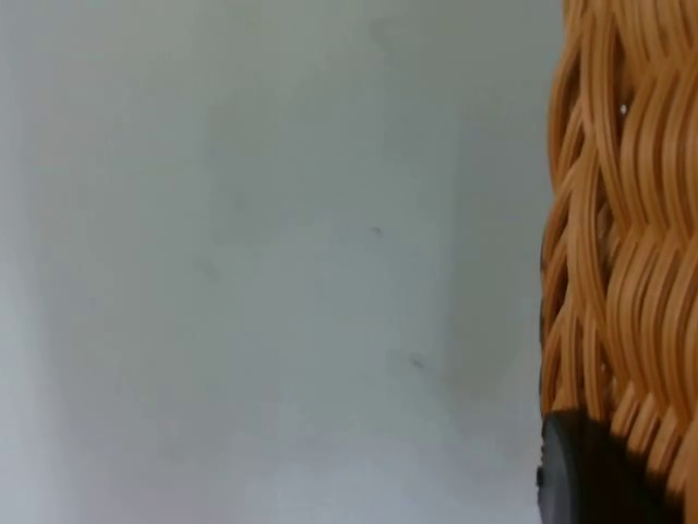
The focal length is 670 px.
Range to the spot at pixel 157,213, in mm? Estimated at 215 millimetres.
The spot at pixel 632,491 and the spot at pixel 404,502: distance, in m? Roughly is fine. Just about 0.18 metres.
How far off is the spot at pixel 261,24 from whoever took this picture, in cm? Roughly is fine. About 22 centimetres from the camera.
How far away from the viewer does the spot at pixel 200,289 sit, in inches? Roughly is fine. Somewhere near 9 inches.
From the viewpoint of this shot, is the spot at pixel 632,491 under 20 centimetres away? yes
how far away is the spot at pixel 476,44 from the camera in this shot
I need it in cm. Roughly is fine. About 26 centimetres from the camera.
